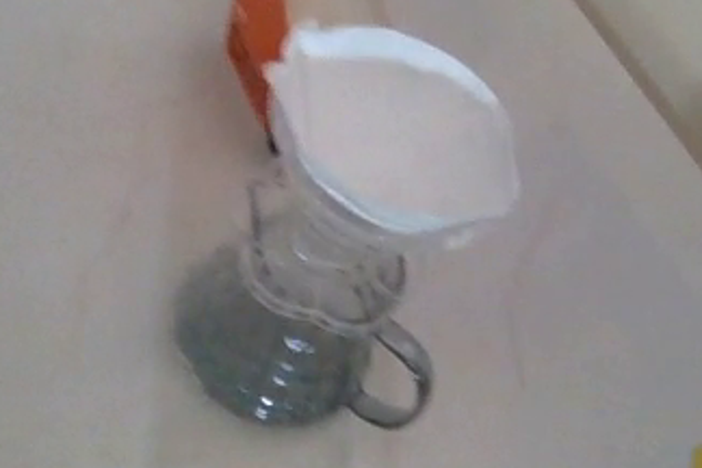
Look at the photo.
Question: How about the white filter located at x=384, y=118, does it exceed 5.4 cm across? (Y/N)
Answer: Y

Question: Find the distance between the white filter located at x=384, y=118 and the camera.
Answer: 33.3 cm

